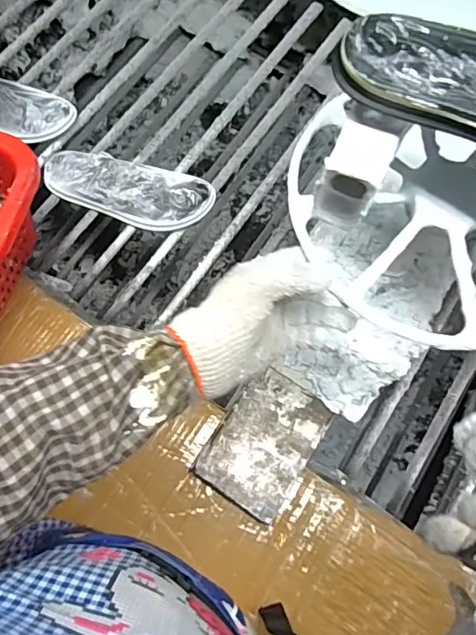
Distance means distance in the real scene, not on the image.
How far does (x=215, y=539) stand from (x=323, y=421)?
0.621 feet

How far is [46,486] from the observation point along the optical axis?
382mm

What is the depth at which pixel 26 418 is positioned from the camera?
349mm

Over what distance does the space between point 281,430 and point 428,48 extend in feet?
1.387

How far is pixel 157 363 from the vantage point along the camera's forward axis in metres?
0.382

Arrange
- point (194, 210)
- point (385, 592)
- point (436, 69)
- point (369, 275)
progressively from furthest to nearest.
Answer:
point (194, 210)
point (385, 592)
point (369, 275)
point (436, 69)

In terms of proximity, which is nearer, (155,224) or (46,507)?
(46,507)

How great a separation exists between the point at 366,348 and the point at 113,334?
337 mm

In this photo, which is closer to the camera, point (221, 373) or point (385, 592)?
point (221, 373)

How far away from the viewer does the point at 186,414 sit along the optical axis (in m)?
0.653

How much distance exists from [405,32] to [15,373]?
1.257 ft

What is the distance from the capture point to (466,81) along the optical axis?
0.376 meters

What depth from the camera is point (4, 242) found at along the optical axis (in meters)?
0.534

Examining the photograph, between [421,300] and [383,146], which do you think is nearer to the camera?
[383,146]

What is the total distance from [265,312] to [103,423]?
0.147 metres

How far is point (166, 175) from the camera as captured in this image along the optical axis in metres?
0.791

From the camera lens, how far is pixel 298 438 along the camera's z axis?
63.0 centimetres

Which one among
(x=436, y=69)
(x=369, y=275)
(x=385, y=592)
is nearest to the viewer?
(x=436, y=69)

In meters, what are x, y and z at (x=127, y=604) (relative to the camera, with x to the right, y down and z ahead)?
(-0.075, 0.191, 0.342)

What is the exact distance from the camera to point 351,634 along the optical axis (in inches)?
23.42

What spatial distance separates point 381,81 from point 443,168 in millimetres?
163

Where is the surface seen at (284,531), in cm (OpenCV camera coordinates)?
(5.2, 25.3, 62.3)

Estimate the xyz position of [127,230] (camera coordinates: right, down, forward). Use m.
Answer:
(-0.171, -0.134, 0.780)
